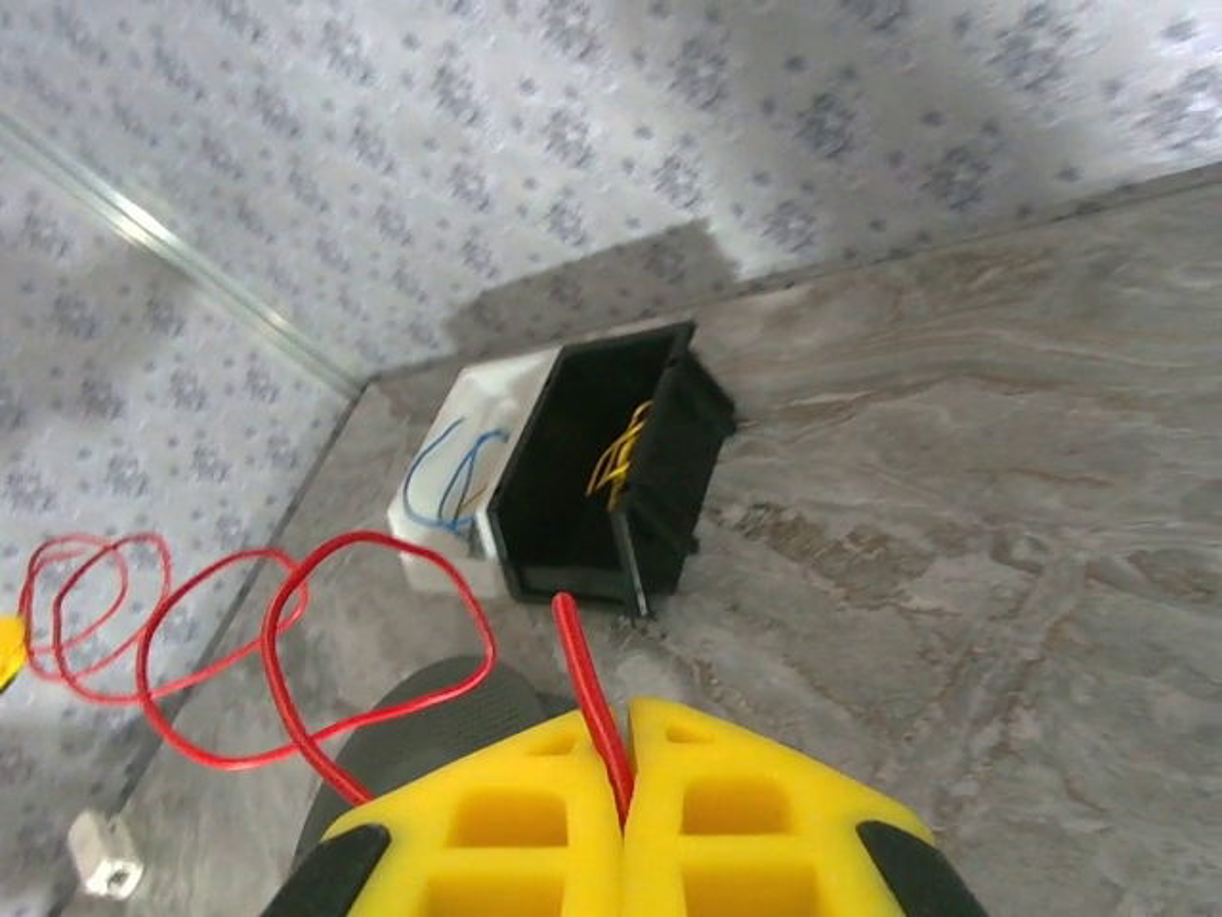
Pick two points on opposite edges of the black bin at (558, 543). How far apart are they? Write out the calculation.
Real span ~ 13.1 cm
Edge pixels: (522, 435), (704, 493)
Span in the image = sqrt((704 - 522)**2 + (493 - 435)**2) = 191 px
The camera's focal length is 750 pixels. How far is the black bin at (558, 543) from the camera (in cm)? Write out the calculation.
Depth = focal length * real span / span in the image = 750 * 13.1 / 191 = 51.4 cm
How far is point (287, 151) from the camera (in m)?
0.654
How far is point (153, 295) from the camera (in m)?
0.836
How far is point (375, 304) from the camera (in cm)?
82.6
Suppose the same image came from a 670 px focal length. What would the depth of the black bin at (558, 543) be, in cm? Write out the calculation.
Depth = focal length * real span / span in the image = 670 * 13.1 / 191 = 46.0 cm
